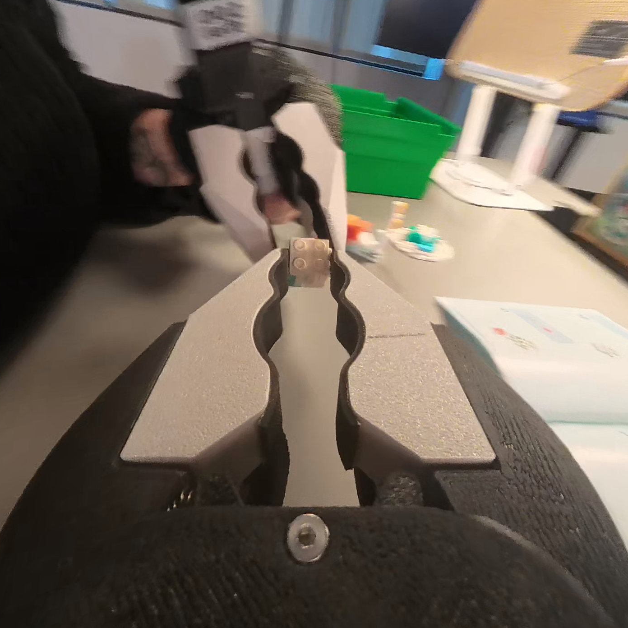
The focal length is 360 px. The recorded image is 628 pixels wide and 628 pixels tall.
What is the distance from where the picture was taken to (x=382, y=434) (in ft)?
0.23

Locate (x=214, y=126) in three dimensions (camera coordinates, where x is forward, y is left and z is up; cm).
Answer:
(18.8, 5.3, 10.2)

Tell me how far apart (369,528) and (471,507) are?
0.02m

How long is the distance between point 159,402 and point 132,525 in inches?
0.91

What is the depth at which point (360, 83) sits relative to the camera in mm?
2609

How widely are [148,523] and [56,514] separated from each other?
1.7 cm

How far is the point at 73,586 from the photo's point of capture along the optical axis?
4.9cm

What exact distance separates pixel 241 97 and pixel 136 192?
17.2 cm

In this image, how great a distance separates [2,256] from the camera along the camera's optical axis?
0.19 m

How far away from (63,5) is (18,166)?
3059 millimetres

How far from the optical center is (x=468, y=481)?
2.49 inches

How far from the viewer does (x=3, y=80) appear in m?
0.18

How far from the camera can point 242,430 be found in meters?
0.07

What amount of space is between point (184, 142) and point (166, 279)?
0.12 meters

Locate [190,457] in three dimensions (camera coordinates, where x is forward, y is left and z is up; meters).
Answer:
(0.067, 0.022, -0.025)

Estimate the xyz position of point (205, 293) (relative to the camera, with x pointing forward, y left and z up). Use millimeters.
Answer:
(273, 81, 18)

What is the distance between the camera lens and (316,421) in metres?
0.21

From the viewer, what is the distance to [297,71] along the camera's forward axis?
0.20m
